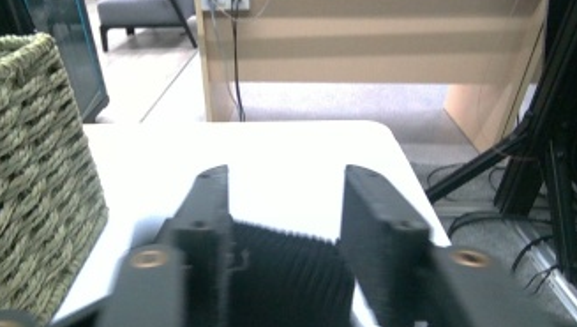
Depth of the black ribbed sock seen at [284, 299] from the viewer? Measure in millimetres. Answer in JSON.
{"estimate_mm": 126}
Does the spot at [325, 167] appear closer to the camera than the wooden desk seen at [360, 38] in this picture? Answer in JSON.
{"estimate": true}
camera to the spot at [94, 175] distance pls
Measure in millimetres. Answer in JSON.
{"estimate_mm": 229}
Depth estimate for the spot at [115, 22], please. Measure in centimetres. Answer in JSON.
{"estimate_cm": 294.7}
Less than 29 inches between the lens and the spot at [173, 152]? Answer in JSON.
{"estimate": true}
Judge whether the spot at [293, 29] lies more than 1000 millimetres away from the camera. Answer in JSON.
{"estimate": true}
